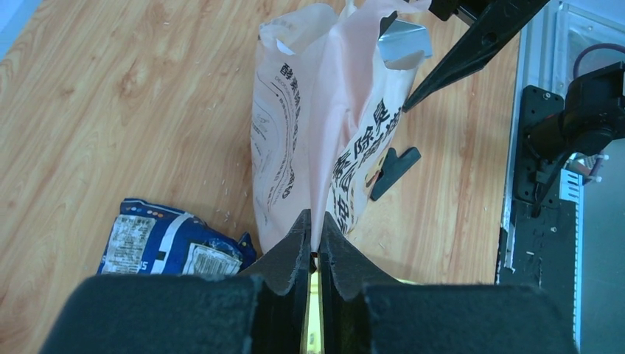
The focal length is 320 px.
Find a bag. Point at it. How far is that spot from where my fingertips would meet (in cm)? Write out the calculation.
Where the fingertips would meet: at (315, 217), depth ≈ 14.9 cm
Bag: at (163, 243), depth ≈ 33.4 cm
Forward = object depth - fingertip depth = 33.4 - 14.9 = 18.5 cm
Right of the fingertips ≈ -16.1 cm
Down from the fingertips ≈ 4.9 cm
Distance = sqrt(forward^2 + right^2 + down^2) = sqrt(18.5^2 + (-16.1)^2 + 4.9^2) = 25.0 cm
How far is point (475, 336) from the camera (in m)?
0.030
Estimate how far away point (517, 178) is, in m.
0.476
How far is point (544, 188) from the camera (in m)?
0.472
